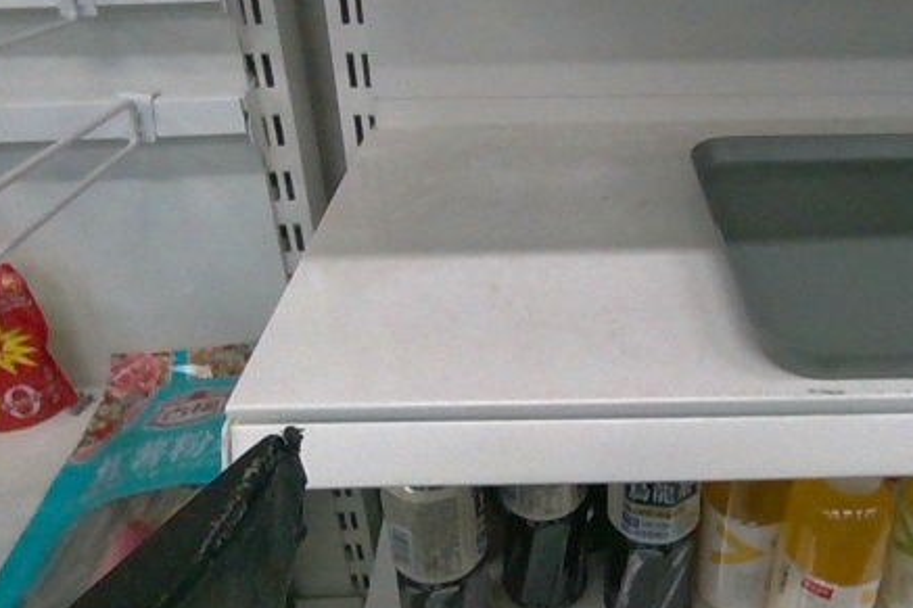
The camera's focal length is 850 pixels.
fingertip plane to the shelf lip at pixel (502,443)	19.8cm
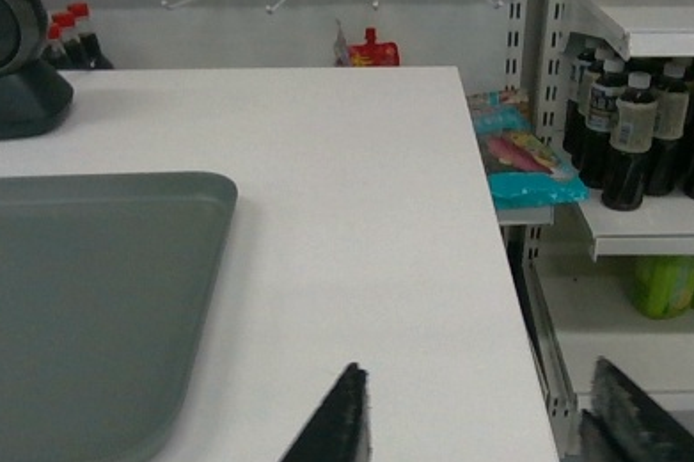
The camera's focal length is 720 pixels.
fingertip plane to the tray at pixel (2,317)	22.3cm
